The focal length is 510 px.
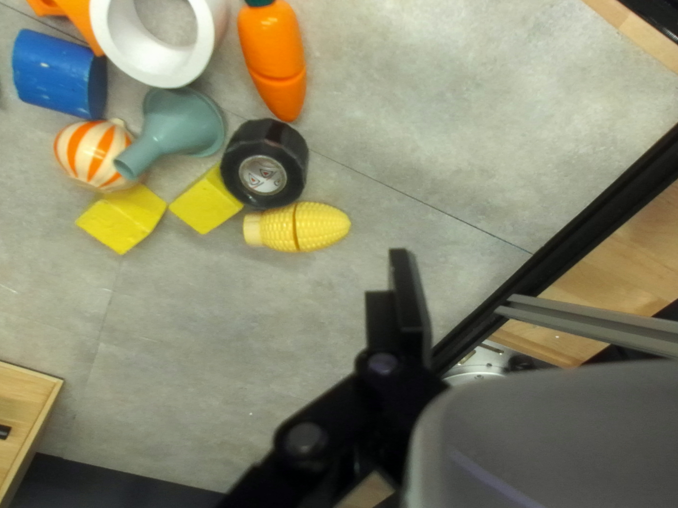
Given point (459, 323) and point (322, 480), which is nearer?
point (322, 480)

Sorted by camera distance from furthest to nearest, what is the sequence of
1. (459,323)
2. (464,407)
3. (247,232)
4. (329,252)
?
(459,323)
(329,252)
(247,232)
(464,407)

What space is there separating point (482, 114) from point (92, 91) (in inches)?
9.53

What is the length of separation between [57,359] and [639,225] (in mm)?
574

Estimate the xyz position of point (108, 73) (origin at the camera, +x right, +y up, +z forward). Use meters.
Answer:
(-0.145, 0.114, 0.331)

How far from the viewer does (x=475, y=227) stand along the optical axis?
15.52 inches

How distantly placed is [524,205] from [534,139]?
0.183 ft

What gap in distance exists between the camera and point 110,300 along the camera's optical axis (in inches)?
19.04

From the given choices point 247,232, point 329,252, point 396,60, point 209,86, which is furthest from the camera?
point 329,252

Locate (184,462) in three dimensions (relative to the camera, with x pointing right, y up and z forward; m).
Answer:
(-0.213, -0.288, 0.714)

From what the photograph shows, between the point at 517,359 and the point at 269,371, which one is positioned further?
the point at 269,371

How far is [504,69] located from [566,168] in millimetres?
90

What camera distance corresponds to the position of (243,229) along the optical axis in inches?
14.96

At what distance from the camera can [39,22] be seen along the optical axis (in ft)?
1.019

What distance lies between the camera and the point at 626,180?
1.126 ft

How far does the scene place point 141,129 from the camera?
331 mm

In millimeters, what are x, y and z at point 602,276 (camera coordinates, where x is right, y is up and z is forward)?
(221, -19, 412)

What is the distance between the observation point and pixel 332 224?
369 millimetres

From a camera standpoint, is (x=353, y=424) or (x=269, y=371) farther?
(x=269, y=371)

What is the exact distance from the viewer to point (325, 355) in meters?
0.523

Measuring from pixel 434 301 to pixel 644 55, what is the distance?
250 mm

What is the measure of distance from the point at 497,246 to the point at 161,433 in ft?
1.620

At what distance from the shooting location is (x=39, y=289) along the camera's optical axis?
0.480m
